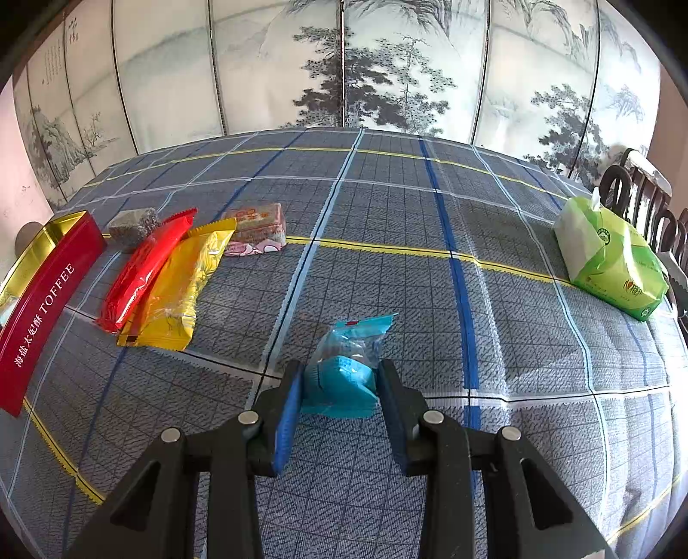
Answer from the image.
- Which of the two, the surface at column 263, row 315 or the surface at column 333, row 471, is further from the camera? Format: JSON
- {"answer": "surface at column 263, row 315"}
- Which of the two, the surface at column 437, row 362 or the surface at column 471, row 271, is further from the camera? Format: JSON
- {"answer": "surface at column 471, row 271"}
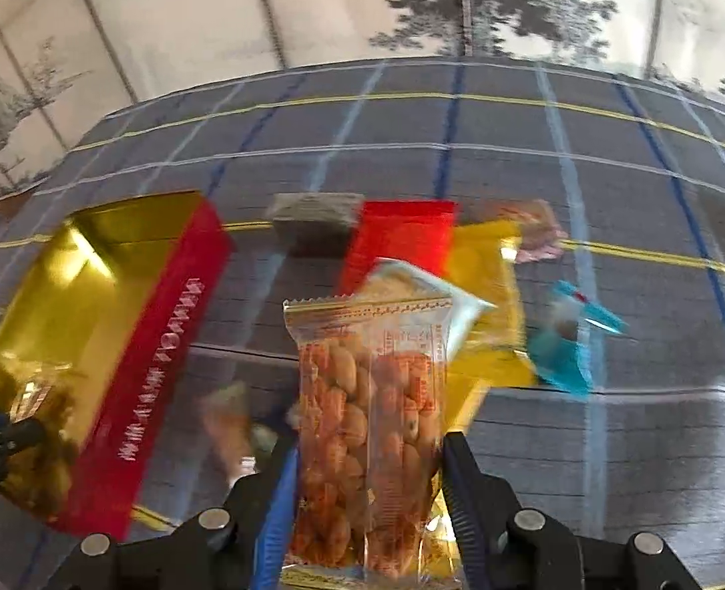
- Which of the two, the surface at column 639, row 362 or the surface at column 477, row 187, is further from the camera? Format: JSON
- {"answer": "surface at column 477, row 187"}
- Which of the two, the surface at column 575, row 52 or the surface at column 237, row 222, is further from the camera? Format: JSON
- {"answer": "surface at column 575, row 52"}
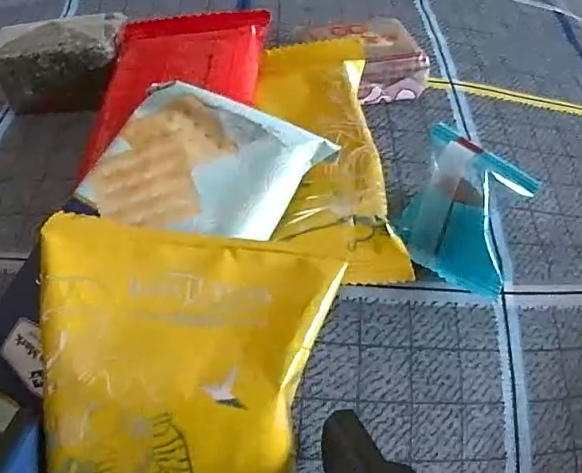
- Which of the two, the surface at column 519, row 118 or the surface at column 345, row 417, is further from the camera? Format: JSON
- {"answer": "surface at column 519, row 118"}
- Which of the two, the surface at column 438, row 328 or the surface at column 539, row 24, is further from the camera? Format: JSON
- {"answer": "surface at column 539, row 24"}
